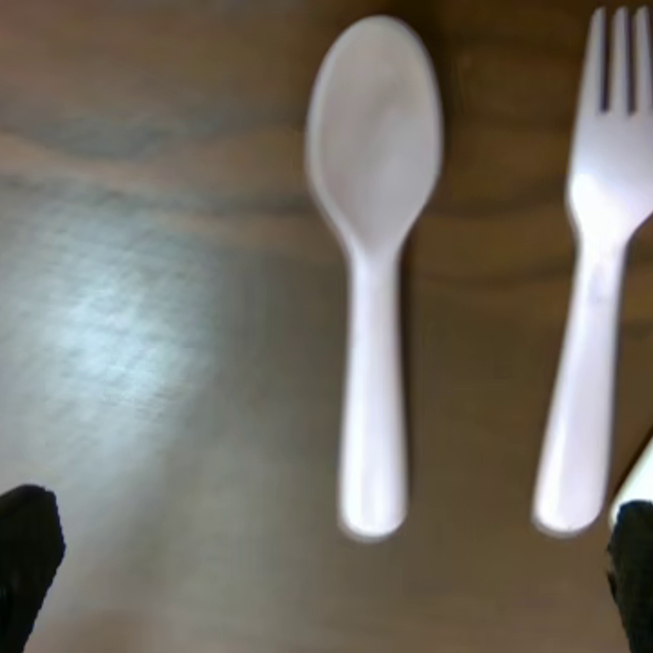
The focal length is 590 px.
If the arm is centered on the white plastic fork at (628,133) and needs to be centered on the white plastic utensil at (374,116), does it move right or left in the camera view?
Left.
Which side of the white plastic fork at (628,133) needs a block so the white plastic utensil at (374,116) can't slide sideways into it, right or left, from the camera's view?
Left.
